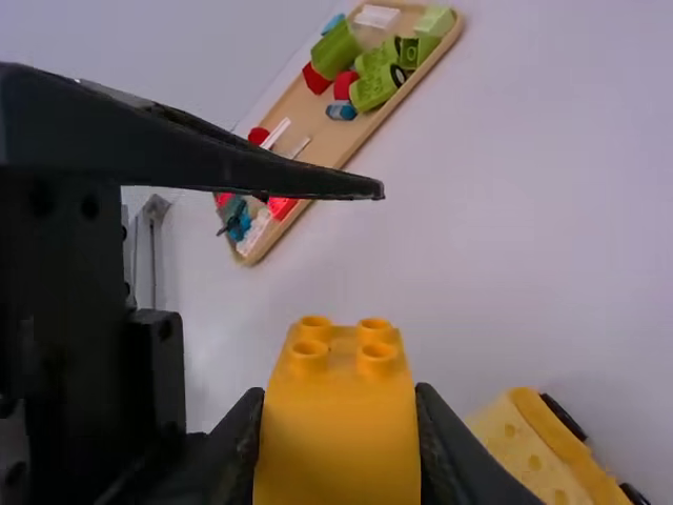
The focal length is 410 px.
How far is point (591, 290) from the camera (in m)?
0.235
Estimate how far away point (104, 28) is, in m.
0.616
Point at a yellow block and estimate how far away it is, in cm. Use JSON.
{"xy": [340, 428], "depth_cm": 8.0}
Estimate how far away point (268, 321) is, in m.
0.425
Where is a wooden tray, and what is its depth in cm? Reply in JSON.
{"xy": [338, 141], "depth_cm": 49.2}
